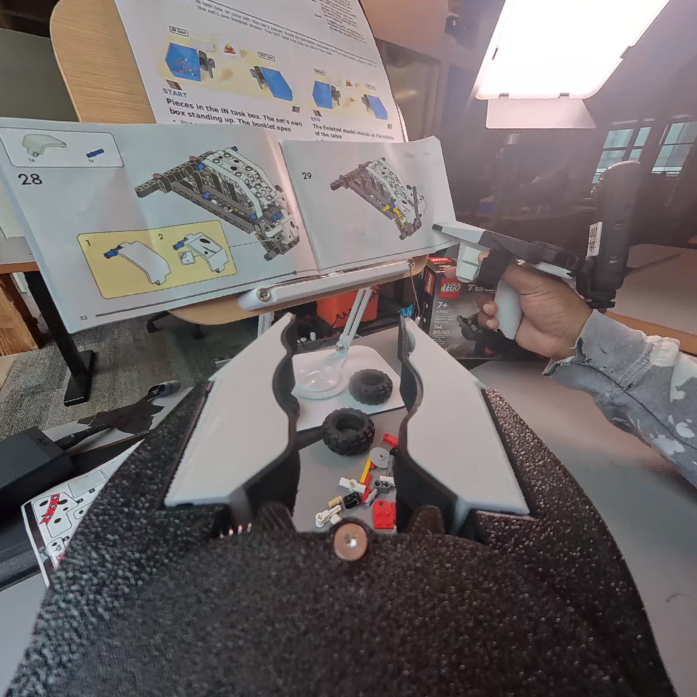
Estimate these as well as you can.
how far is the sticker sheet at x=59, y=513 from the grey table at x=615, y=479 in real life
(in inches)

Around 19.5 inches, point to point.

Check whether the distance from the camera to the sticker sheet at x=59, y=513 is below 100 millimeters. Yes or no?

no

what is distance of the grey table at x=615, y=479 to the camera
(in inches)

11.3 inches, roughly.

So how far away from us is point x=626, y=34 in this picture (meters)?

Point x=626, y=34 sits about 0.430 meters away.

